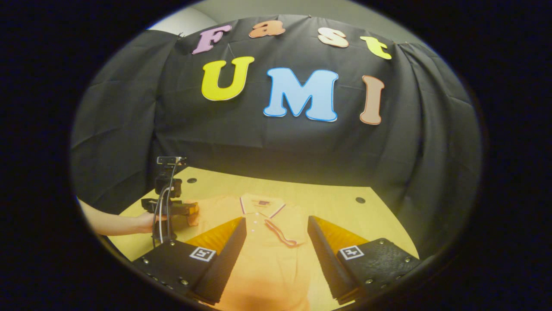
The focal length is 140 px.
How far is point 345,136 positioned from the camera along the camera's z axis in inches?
23.60

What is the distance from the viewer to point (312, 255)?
0.898 feet

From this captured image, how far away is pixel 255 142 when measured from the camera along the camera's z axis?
2.192 ft

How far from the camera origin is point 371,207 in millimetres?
462

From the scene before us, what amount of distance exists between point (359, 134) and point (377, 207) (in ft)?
1.354

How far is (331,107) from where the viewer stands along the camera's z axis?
1.854 feet

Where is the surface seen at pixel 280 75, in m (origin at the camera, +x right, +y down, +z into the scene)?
(0.021, -0.454, 0.545)

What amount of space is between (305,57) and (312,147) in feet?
1.737

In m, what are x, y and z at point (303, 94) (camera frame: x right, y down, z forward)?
(0.125, -0.340, 0.565)

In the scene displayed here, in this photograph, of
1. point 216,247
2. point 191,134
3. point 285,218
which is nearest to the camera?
point 216,247

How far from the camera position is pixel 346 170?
65.3cm

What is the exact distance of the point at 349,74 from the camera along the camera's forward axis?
0.481 metres

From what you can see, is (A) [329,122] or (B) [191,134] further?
(B) [191,134]

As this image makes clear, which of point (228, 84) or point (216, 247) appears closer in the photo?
point (216, 247)

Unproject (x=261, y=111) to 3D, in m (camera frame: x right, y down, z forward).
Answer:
(-0.072, -0.257, 0.620)

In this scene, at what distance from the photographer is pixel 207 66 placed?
539mm

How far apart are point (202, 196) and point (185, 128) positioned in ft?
1.653

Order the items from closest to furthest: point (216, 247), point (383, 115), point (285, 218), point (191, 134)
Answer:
point (216, 247), point (285, 218), point (383, 115), point (191, 134)

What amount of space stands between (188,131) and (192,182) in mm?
365

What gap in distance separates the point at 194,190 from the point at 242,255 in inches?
15.76

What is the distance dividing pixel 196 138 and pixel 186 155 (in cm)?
16.2

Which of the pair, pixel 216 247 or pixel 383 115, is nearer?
pixel 216 247

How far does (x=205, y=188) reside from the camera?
55.2 cm
